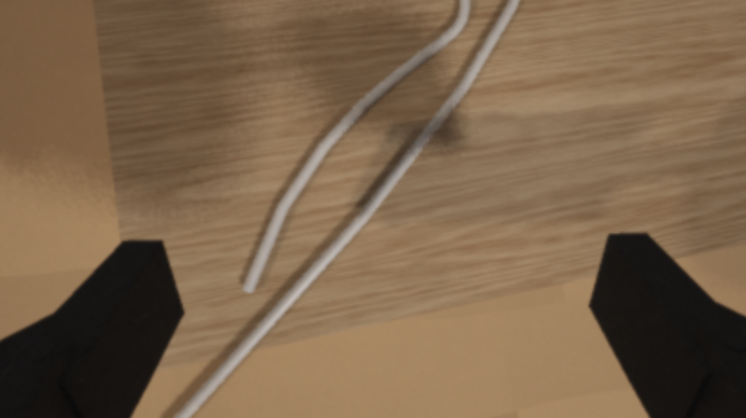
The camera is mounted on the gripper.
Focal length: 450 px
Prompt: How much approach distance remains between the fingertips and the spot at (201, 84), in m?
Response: 0.069 meters

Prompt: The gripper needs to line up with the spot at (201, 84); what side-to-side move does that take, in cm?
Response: left 6.2 centimeters

